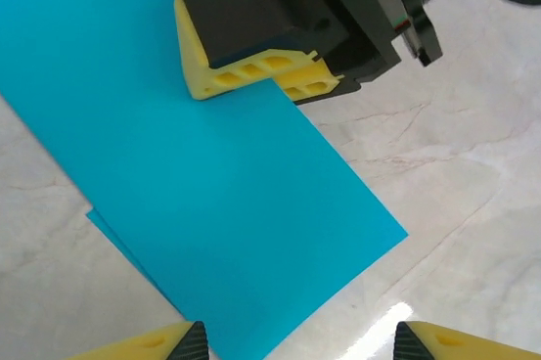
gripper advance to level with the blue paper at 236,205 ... 0.08 meters
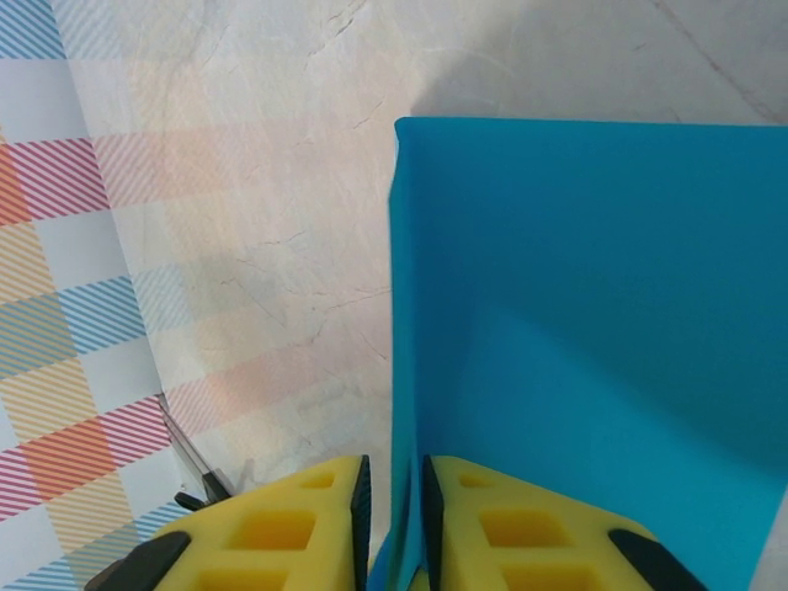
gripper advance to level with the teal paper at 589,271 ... 0.02 meters
